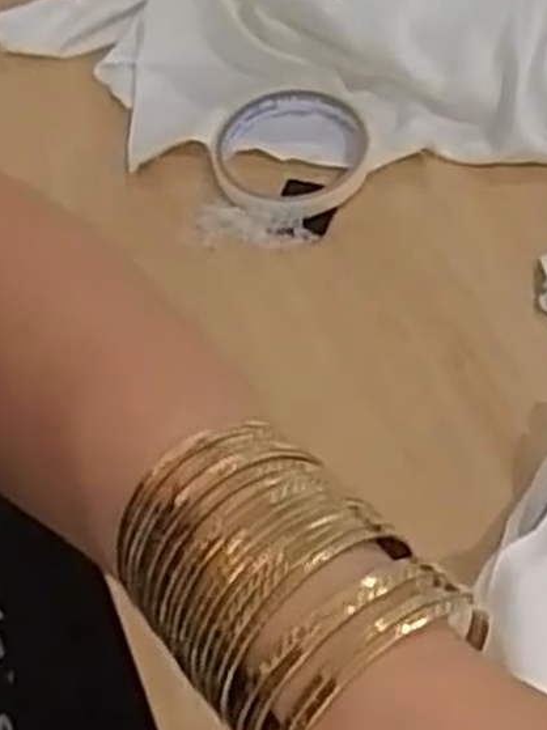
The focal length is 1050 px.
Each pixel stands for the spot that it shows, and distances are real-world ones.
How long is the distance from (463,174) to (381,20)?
0.099 m

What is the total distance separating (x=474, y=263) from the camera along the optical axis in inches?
21.09

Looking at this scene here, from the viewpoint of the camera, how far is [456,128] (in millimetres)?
582

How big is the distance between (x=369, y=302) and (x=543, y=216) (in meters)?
0.111

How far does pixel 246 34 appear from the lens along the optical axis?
1.983 feet

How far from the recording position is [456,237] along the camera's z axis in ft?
1.803

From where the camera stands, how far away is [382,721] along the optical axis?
0.616 feet

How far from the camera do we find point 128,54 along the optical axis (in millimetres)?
636

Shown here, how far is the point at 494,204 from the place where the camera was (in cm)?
56.3

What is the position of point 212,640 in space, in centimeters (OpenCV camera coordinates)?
(-1.1, 5.5, 22.6)

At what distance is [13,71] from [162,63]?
0.092 m

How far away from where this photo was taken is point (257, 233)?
55.2 centimetres

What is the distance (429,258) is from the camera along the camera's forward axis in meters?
0.540

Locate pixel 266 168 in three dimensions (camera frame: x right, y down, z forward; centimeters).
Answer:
(-0.4, -11.2, 58.7)

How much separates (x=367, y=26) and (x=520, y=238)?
0.493 feet

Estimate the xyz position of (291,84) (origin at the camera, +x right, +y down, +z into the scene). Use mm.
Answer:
(10, -167, 612)
